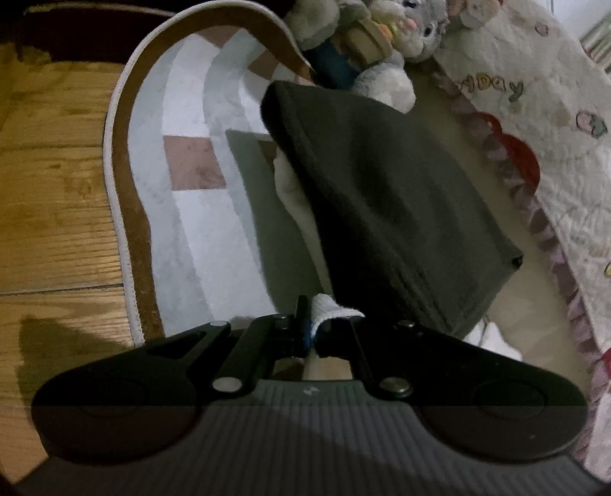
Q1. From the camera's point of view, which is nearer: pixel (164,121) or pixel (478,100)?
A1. Pixel (164,121)

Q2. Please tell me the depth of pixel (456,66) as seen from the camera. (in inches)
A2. Approximately 20.3 inches

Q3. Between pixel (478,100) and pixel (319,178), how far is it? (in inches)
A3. Approximately 21.0 inches

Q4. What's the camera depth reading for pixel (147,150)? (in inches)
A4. Approximately 9.5 inches

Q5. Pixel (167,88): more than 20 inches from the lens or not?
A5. No

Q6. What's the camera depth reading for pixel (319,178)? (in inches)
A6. Approximately 8.7 inches

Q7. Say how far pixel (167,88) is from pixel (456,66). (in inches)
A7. Approximately 24.3 inches

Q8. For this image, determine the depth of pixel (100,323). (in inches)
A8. Approximately 6.3 inches

